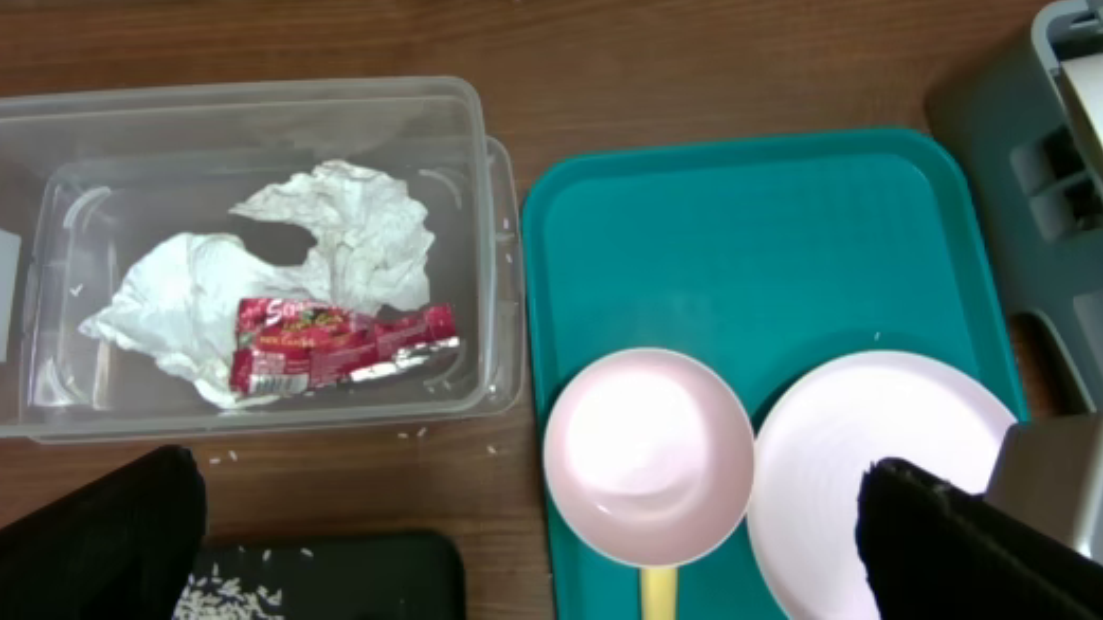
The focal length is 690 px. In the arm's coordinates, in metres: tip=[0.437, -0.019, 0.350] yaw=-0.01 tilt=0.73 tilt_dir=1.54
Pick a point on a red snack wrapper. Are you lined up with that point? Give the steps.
Red snack wrapper: at (312, 345)
Spot straight below the gripper: (522, 446)
Offset right in the picture ≈ -0.131 m
Offset up in the picture ≈ 0.058 m
Picture right, in the arm's axes = (cos(yaw), sin(yaw)) = (cos(-0.01), sin(-0.01)) = (1.000, -0.010)
Picture up, in the arm's axes = (-sin(yaw), cos(yaw)) = (0.010, 1.000)
Move = offset right * picture right + offset up * picture up = -0.131 * (1.000, -0.010) + 0.058 * (0.010, 1.000) = (-0.130, 0.059) m
New position = tip + move = (0.437, -0.019) + (-0.130, 0.059) = (0.307, 0.040) m
Length of the move = sqrt((-0.130)^2 + 0.059^2) = 0.143 m
Lined up (within 0.02 m)? 0.143 >= 0.02, so no
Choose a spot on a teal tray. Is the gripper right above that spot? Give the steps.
Teal tray: at (769, 257)
Spot straight below the gripper: (522, 446)
Offset right in the picture ≈ 0.165 m
Offset up in the picture ≈ 0.125 m
Picture right, in the arm's axes = (cos(yaw), sin(yaw)) = (cos(-0.01), sin(-0.01)) = (1.000, -0.010)
Picture up, in the arm's axes = (-sin(yaw), cos(yaw)) = (0.010, 1.000)
Move = offset right * picture right + offset up * picture up = 0.165 * (1.000, -0.010) + 0.125 * (0.010, 1.000) = (0.166, 0.123) m
New position = tip + move = (0.437, -0.019) + (0.166, 0.123) = (0.603, 0.104) m
Length of the move = sqrt(0.166^2 + 0.123^2) = 0.207 m
Lined up (within 0.02 m)? 0.207 >= 0.02, so no
